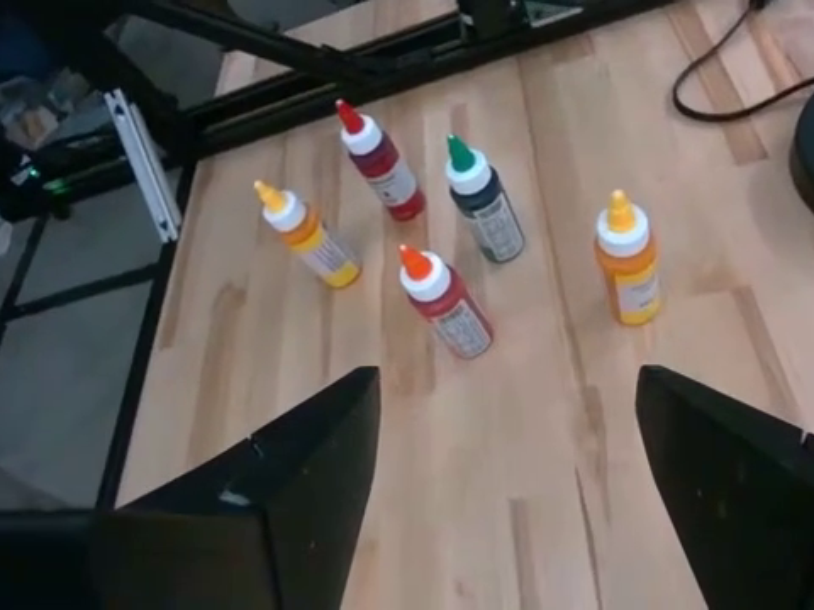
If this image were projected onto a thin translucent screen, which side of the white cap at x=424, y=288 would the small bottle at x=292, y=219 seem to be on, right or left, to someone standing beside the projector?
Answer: left
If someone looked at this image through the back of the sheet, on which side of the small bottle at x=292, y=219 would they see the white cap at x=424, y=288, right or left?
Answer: left
